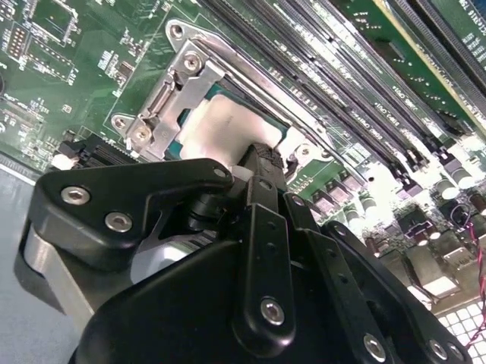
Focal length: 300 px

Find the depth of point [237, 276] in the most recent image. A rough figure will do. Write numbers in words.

seven centimetres

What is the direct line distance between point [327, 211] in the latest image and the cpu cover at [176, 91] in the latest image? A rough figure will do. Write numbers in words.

eleven centimetres

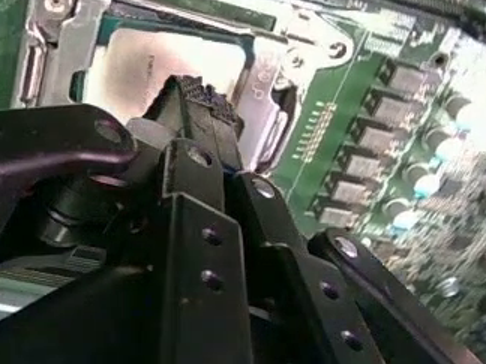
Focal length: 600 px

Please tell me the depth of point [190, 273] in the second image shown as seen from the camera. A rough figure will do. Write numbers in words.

eight centimetres

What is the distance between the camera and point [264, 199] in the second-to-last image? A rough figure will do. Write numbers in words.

eleven centimetres

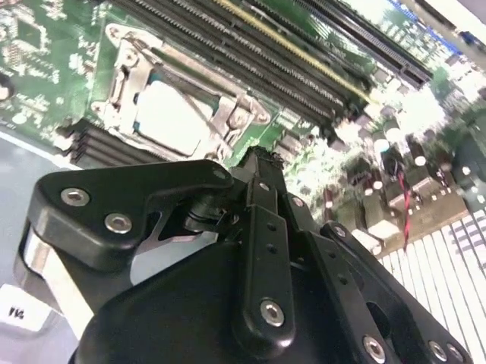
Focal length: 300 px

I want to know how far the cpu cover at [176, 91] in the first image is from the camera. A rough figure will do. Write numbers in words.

fourteen centimetres

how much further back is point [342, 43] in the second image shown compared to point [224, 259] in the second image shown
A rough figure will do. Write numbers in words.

nine centimetres

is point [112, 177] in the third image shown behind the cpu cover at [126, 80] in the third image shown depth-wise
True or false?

false

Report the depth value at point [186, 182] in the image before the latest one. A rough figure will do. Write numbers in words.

eleven centimetres

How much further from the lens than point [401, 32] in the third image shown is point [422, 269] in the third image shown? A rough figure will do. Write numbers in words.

four centimetres

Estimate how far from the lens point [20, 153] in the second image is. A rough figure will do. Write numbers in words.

nine centimetres

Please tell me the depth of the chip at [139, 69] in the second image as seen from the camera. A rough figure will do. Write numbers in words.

seventeen centimetres

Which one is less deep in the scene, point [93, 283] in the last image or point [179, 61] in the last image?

point [93, 283] in the last image

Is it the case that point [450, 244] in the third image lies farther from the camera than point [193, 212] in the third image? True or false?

true

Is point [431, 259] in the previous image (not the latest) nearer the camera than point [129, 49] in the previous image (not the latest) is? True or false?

false

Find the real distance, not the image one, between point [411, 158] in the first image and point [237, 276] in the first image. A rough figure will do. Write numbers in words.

twelve centimetres

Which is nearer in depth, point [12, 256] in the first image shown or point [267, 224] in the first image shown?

point [267, 224] in the first image shown

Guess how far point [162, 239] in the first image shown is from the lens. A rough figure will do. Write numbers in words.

ten centimetres

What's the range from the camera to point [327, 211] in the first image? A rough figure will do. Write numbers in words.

eighteen centimetres

